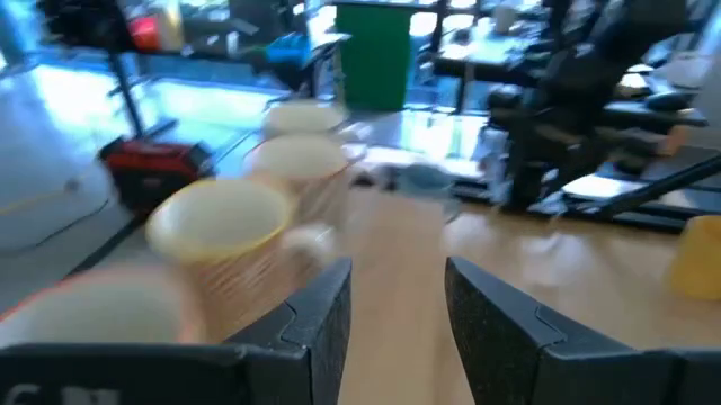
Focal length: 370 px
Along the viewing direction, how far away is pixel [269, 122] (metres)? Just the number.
0.356
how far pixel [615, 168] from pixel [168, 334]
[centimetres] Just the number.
43.1
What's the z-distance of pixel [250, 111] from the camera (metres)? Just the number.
3.189
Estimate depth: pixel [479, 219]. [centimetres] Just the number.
66.1
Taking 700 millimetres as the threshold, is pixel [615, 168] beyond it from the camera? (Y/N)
N.
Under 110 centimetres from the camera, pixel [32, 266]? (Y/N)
N.
